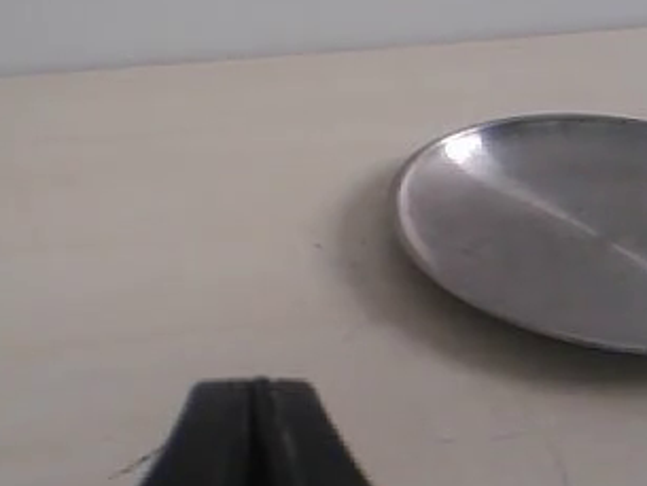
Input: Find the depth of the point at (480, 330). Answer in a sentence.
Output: The range from the camera to the point at (480, 330) is 457 mm.
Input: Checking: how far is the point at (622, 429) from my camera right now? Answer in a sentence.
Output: In camera coordinates, the point at (622, 429) has a depth of 408 mm.
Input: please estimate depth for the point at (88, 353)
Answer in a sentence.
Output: The point at (88, 353) has a depth from the camera of 441 mm.
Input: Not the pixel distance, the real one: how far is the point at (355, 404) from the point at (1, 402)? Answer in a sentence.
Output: The point at (1, 402) lies at a distance from the point at (355, 404) of about 141 mm.
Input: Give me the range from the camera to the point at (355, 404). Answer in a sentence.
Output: The camera sees the point at (355, 404) at a depth of 417 mm.
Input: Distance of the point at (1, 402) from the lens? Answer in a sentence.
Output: In this image, the depth of the point at (1, 402) is roughly 415 mm.
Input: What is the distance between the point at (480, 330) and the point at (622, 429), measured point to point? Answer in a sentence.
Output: The 3D distance between the point at (480, 330) and the point at (622, 429) comes to 74 mm.
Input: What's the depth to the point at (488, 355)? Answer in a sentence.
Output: The distance between the lens and the point at (488, 355) is 442 mm.
